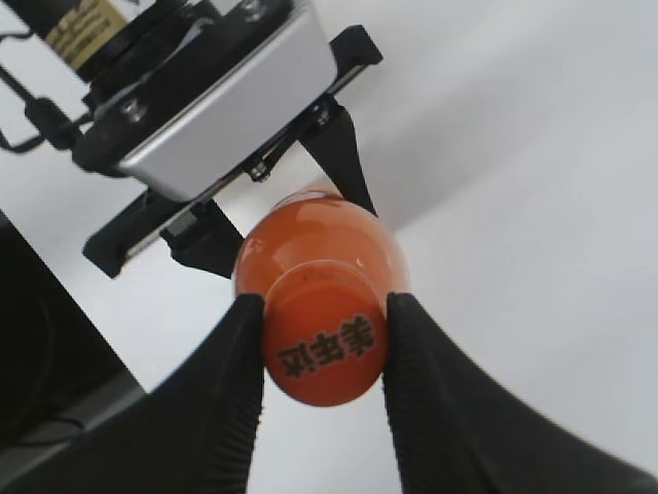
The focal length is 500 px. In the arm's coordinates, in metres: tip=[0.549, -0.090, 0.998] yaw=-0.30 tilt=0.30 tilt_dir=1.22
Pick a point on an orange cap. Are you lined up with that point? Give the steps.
Orange cap: pixel (324, 350)
Spot straight below the gripper: (326, 334)
Offset right in the image ~ -0.001 m
Offset up in the image ~ -0.001 m
Image right, in the arm's axes = (cos(yaw), sin(yaw)) = (cos(-0.30), sin(-0.30)) = (0.955, -0.296)
Image up, in the arm's axes = (-sin(yaw), cos(yaw)) = (0.296, 0.955)
Move = offset right * image right + offset up * image up = -0.001 * (0.955, -0.296) + (-0.001) * (0.296, 0.955) = (-0.001, -0.001) m
New position = tip + move = (0.549, -0.090) + (-0.001, -0.001) = (0.548, -0.091) m
Length of the move = sqrt((-0.001)**2 + (-0.001)**2) = 0.001 m
Lined up (within 0.02 m)? 0.001 < 0.02, so yes
